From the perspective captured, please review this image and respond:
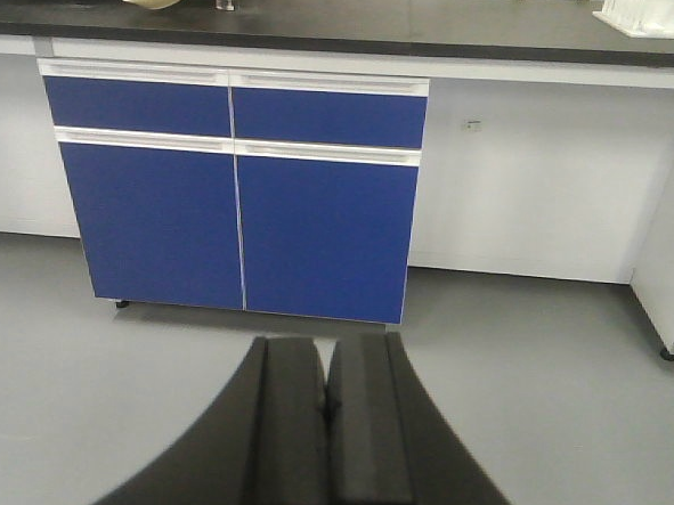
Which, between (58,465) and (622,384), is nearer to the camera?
(58,465)

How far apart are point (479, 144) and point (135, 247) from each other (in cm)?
90.3

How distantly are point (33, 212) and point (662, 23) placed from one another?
5.586ft

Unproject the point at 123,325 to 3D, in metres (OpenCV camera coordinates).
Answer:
(-0.547, 0.188, 1.444)

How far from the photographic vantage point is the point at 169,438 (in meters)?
1.163

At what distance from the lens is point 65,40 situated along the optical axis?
1.071 m

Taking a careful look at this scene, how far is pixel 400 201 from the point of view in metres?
1.196

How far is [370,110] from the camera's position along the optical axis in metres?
1.096

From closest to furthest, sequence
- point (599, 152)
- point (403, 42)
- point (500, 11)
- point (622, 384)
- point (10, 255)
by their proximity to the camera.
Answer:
point (403, 42) < point (500, 11) < point (622, 384) < point (599, 152) < point (10, 255)

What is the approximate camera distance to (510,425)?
1.233m

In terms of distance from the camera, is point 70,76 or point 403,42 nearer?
point 403,42

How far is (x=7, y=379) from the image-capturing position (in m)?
1.278

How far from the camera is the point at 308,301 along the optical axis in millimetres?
1362

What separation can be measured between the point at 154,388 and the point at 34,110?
84.7cm

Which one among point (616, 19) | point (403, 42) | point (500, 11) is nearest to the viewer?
point (403, 42)

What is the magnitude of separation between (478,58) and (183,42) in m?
0.546

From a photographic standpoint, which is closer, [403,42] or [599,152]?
[403,42]

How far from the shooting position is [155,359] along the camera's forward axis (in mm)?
1348

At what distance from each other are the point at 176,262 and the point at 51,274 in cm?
52.7

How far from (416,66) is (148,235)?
0.712 m

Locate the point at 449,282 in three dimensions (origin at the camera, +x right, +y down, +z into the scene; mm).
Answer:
(331, 88, 1663)

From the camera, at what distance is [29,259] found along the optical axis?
1679mm

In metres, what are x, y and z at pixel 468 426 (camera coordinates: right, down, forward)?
(0.279, 0.372, 1.224)
